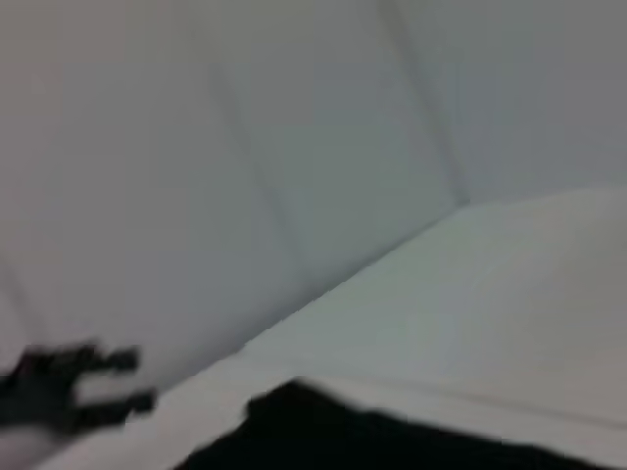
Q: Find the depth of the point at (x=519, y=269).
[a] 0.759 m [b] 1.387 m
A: [a] 0.759 m
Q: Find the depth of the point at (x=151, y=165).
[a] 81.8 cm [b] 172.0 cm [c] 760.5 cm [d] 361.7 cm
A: [a] 81.8 cm
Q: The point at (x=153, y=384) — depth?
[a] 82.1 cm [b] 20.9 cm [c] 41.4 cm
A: [a] 82.1 cm
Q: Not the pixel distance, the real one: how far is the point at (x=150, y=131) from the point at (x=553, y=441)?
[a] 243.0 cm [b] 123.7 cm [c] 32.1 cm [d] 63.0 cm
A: [d] 63.0 cm
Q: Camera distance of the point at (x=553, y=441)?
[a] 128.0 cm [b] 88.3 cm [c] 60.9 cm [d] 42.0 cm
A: [d] 42.0 cm
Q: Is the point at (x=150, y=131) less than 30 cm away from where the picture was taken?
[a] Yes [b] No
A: [b] No
